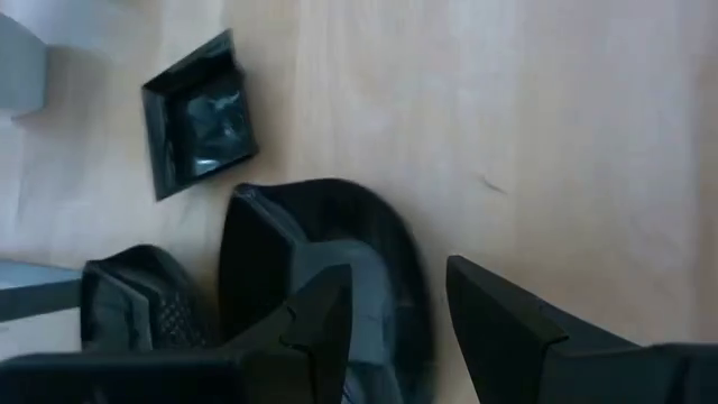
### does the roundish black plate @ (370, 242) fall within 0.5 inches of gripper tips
Nope

